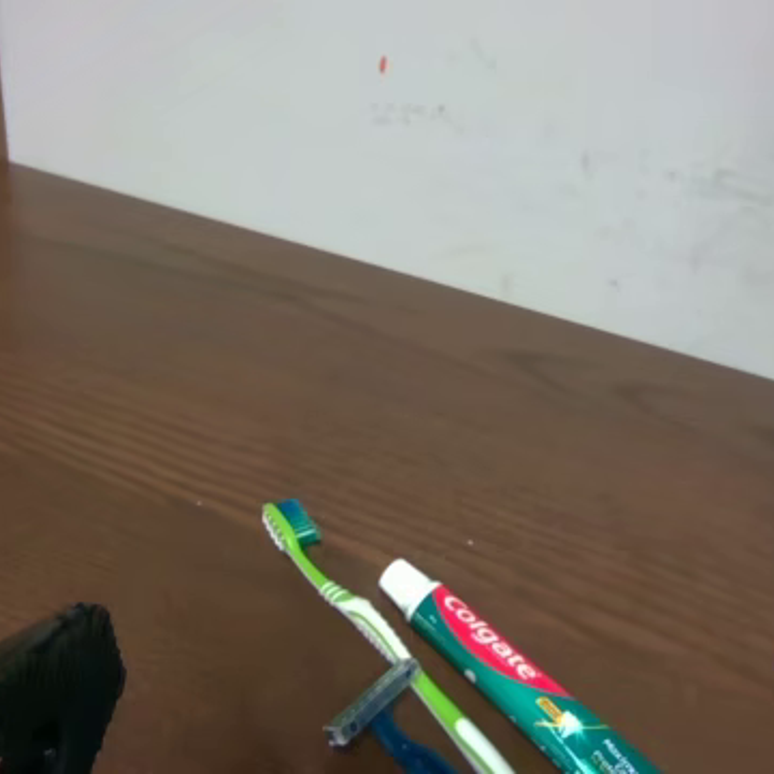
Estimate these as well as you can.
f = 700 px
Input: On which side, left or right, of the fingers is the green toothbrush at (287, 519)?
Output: left
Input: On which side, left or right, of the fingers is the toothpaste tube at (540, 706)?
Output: right
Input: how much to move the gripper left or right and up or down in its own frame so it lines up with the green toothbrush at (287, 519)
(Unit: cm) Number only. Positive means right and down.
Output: [-6.9, 12.9]
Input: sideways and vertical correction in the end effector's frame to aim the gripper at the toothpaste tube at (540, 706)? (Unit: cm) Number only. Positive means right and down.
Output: [4.1, 15.3]
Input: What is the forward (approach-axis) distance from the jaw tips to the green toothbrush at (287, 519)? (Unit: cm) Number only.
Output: 19.8
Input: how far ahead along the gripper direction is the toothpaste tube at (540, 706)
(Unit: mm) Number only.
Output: 114
